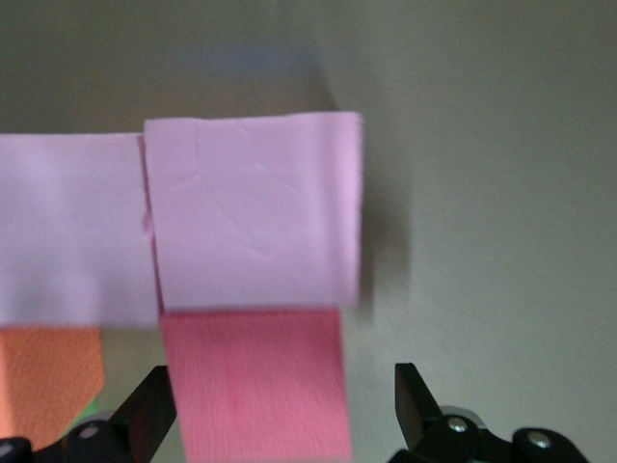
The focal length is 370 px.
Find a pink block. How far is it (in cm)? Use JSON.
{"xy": [257, 378], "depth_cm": 12.4}
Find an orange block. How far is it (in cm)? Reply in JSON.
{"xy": [52, 375], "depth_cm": 15.8}
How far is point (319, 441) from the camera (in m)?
0.13
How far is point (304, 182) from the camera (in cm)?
11.1
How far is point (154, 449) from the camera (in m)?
0.13
